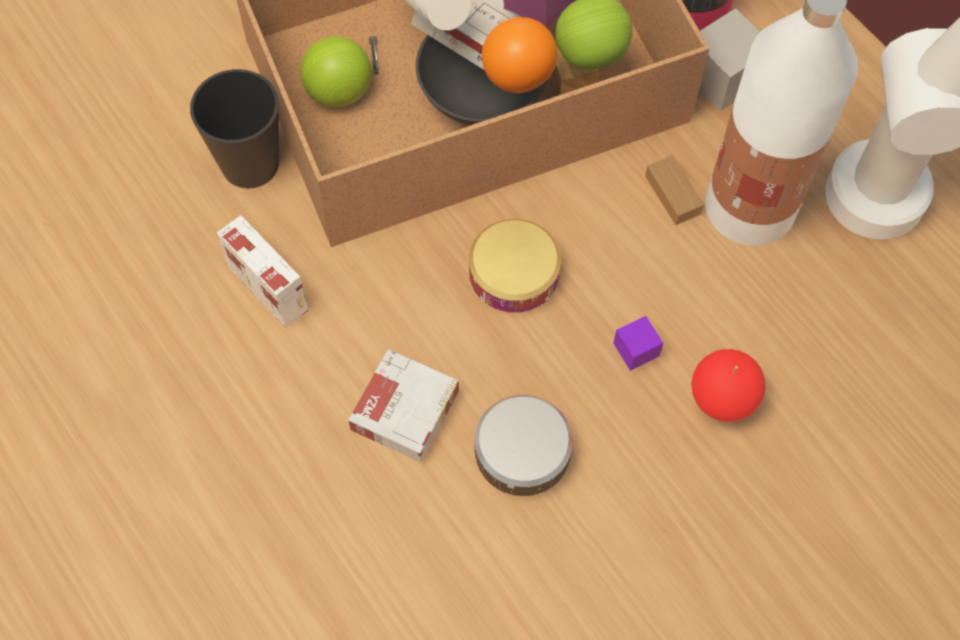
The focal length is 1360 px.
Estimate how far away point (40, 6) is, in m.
1.415
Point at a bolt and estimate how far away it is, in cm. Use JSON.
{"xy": [373, 43], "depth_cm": 138.5}
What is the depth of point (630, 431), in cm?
121.7
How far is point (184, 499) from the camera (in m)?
1.187
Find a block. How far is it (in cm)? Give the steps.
Position in the image: (674, 190)
Opposite edges: (657, 162), (691, 217)
Size in pixels = √((691 − 657)² + (217 − 162)²) = 65 px
Actual size ≈ 6.5 cm
Depth = focal length × actual size ÷ size in pixels = 1360 × 6.5 ÷ 65 = 136.0 cm
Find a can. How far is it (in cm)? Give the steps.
Position in the image: (514, 265)
Opposite edges: (515, 219), (515, 312)
Size in pixels = 312 − 219 = 93 px
Actual size ≈ 8.8 cm
Depth = focal length × actual size ÷ size in pixels = 1360 × 8.8 ÷ 93 = 128.7 cm
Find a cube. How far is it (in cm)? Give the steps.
Position in the image: (638, 343)
Opposite edges: (629, 324), (647, 362)
Size in pixels = √((647 − 629)² + (362 − 324)²) = 42 px
Actual size ≈ 3.8 cm
Depth = focal length × actual size ÷ size in pixels = 1360 × 3.8 ÷ 42 = 123.0 cm
